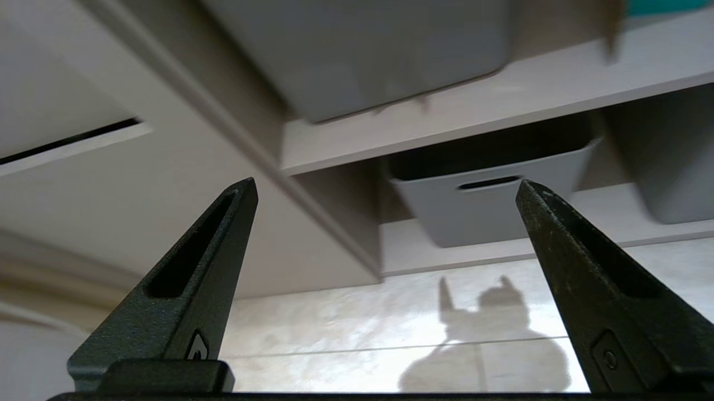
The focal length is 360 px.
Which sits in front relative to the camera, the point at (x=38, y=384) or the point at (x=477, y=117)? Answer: The point at (x=477, y=117)
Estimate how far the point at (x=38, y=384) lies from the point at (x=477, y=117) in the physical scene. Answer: 807 millimeters
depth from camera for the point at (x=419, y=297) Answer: 740 millimeters
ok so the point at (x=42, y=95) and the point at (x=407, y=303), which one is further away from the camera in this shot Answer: The point at (x=407, y=303)
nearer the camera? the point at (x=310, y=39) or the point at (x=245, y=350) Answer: The point at (x=310, y=39)
